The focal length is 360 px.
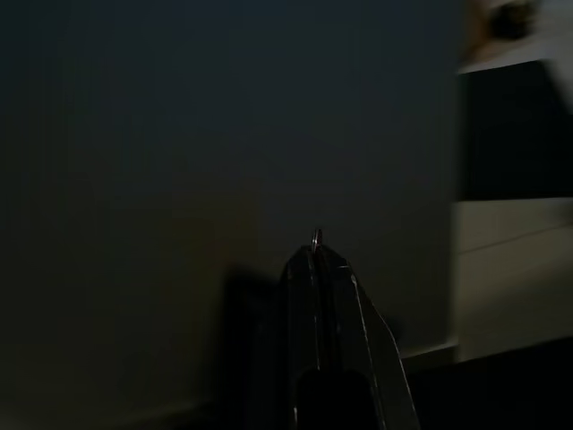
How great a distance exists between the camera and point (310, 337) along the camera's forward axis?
71 millimetres

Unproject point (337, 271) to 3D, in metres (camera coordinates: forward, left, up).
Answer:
(0.089, -0.012, -0.014)

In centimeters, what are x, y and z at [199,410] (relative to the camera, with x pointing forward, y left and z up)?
(85.7, 21.2, -46.2)

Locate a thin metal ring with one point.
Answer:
(316,236)

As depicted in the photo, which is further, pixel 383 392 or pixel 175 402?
pixel 175 402

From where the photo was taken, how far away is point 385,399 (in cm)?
6.2

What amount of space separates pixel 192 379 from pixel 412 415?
0.838 meters

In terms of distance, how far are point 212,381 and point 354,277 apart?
823 mm

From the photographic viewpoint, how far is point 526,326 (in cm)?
89.3

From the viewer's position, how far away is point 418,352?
78.9 centimetres

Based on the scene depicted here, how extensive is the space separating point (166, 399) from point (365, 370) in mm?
904

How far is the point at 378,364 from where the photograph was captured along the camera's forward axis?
6.8 cm

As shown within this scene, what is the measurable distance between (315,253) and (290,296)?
0.023m

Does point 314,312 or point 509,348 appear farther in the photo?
point 509,348

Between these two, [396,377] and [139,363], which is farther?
[139,363]

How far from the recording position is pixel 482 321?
93.4 centimetres

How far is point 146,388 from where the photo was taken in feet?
2.625

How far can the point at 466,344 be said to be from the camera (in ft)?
2.940
